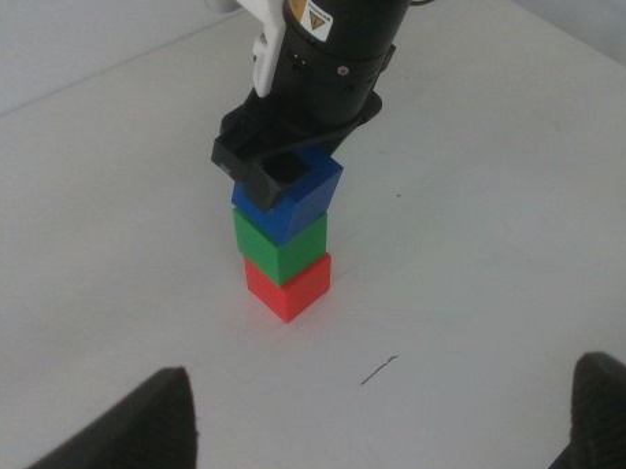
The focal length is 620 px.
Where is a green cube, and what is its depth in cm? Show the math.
Pixel: (281, 261)
Opposite edges: (239, 246), (325, 251)
Span in pixels = sqrt((325 - 239)**2 + (251 - 246)**2) = 86 px
Physical span ~ 6.7 cm
Distance = focal length * physical span / span in pixels = 620 * 6.7 / 86 = 48.3 cm
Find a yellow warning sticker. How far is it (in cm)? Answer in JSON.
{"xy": [315, 19], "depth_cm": 27.9}
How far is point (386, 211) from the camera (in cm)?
60.6
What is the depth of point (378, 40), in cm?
29.1
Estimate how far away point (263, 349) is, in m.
0.51
